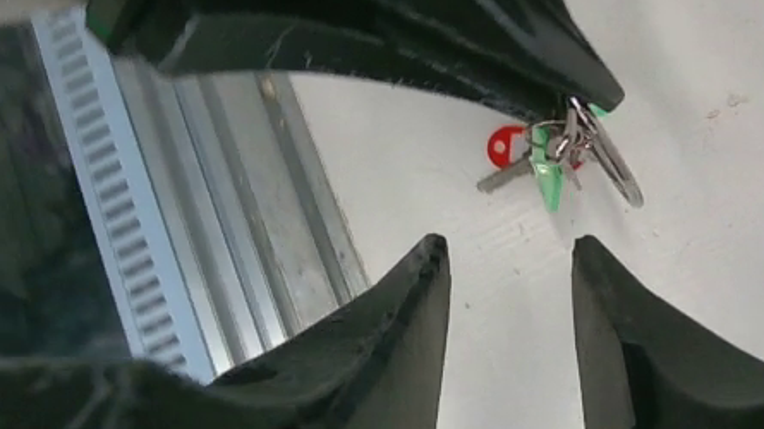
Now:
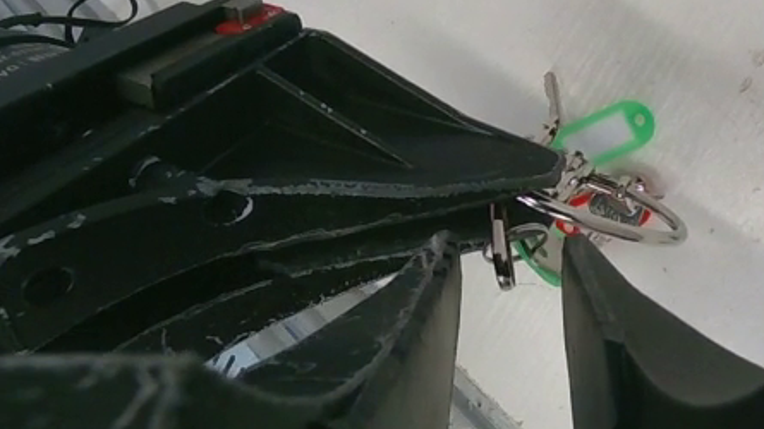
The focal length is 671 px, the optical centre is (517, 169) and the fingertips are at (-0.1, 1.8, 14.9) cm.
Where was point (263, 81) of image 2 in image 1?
out of view
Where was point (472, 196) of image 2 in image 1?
[562, 80]
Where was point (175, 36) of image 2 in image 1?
out of view
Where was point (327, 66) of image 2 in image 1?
out of view
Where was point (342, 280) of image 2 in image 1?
[425, 78]
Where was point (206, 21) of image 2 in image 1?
out of view
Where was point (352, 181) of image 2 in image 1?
[500, 10]
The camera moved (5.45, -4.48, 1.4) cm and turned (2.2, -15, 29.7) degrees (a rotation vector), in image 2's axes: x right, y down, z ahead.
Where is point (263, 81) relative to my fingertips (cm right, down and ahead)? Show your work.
In image 1: out of view, so can't triangulate
Estimated depth ~ 16.4 cm
Right of the camera = (x - centre x) * depth / focal length = (263 - 517) * 16.4 / 671 = -6.2 cm
Down from the camera = (y - centre y) * depth / focal length = (81 - 169) * 16.4 / 671 = -2.2 cm
From the fingertips = (right, down, depth) - fingertips = (-6.2, -2.2, 16.4) - (-0.1, 1.8, 14.9) = (-6.1, -4.0, 1.5) cm
Between the fingers? no
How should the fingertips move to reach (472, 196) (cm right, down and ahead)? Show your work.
In image 1: (562, 80)
Lens distortion: small
With the camera's turn undone = (562, 80) rotated by (-2.2, 15, -29.7) degrees = (690, 45)
Parallax in x = 690 - 472 = 218 px
Pixels from centre = 690 - 517 = 173 px
Depth = (focal length * move right - pixels from centre * move ahead) / parallax = (671 * 5.45 - 173 * 1.4) / 218 = (3656.95 - 242.2) / 218 = 3414.75 / 218 = 15.7 cm
Right of the camera = (x - centre x) * depth / focal length = (472 - 517) * 15.7 / 671 = -1.1 cm
Down from the camera = (y - centre y) * depth / focal length = (196 - 169) * 15.7 / 671 = 0.6 cm
From the fingertips = (right, down, depth) - fingertips = (-1.1, 0.6, 15.7) - (-0.1, 1.8, 14.9) = (-1.0, -1.2, 0.8) cm
Between the fingers? maybe
